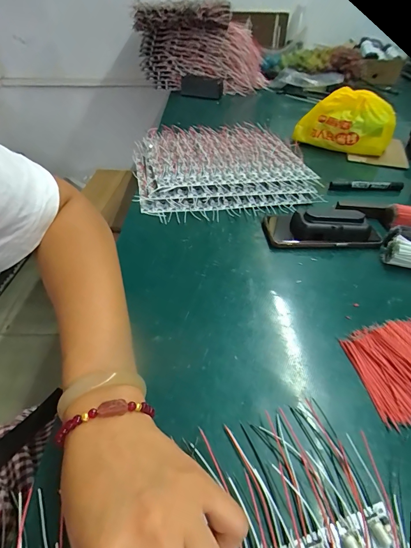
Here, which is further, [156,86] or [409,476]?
[156,86]

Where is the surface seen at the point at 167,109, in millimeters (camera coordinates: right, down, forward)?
(-134, -571, 1101)

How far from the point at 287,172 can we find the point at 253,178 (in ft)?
0.219

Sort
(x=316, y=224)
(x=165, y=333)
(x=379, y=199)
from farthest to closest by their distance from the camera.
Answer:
(x=379, y=199)
(x=316, y=224)
(x=165, y=333)

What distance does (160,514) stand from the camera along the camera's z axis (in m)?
0.154

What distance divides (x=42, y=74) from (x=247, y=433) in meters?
1.497

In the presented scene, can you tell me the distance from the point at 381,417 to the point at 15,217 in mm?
352

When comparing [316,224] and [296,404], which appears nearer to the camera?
[296,404]

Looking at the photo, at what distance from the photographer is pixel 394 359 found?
30.4 cm

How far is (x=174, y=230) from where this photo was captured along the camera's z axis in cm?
47.2

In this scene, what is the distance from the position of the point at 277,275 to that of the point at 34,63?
1378 mm

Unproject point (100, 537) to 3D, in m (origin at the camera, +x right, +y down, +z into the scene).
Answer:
(-0.048, 0.121, 0.145)

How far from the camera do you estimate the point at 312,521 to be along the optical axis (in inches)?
8.52

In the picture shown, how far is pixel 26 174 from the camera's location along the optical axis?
0.876 feet

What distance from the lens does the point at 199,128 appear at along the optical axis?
0.747 metres

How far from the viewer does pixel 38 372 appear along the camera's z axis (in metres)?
1.087

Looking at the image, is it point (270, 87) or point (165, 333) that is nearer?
point (165, 333)

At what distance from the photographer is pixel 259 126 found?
74.8cm

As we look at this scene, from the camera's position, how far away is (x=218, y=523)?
17.2 centimetres

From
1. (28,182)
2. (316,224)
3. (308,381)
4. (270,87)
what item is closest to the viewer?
(28,182)

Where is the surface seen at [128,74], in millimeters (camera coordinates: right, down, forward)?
(-271, -701, 1113)

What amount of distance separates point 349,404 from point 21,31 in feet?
5.156

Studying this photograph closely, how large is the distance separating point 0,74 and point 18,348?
1077 millimetres
